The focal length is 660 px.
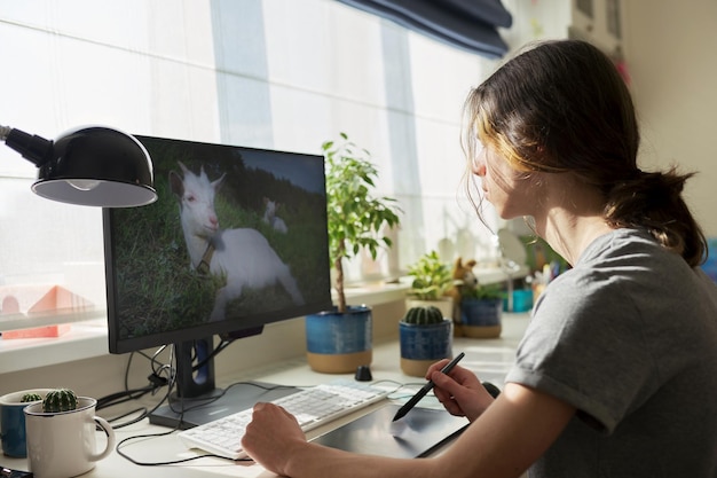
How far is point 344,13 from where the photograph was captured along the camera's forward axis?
2117 mm

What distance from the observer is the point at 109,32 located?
1369 mm

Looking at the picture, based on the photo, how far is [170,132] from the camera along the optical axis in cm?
148

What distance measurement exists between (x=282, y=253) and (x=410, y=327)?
37 cm

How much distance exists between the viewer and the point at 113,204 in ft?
3.02

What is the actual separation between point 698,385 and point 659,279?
127 mm

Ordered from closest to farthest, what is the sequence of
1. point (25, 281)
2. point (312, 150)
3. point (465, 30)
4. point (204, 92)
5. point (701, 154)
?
point (25, 281) → point (204, 92) → point (312, 150) → point (465, 30) → point (701, 154)

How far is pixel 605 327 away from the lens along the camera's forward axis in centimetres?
66

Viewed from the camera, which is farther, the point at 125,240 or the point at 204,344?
the point at 204,344

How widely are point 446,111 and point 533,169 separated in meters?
1.93

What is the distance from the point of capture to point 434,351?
5.06 ft

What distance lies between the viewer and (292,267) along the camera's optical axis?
1.41 meters

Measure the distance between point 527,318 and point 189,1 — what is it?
1.60 meters

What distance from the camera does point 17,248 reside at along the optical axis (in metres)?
1.20

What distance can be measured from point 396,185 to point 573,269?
165 centimetres

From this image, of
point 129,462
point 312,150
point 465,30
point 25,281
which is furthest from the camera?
point 465,30

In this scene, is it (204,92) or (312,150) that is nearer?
(204,92)

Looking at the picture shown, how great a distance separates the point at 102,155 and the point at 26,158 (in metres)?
0.09

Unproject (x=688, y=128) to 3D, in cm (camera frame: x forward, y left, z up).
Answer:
(359, -180, 60)

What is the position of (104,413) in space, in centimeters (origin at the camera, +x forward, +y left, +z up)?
(125, 48, -33)

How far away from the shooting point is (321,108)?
199 centimetres

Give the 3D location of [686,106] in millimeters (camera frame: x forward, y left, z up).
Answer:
(3598, -1789, 724)

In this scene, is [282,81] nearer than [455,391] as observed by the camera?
No
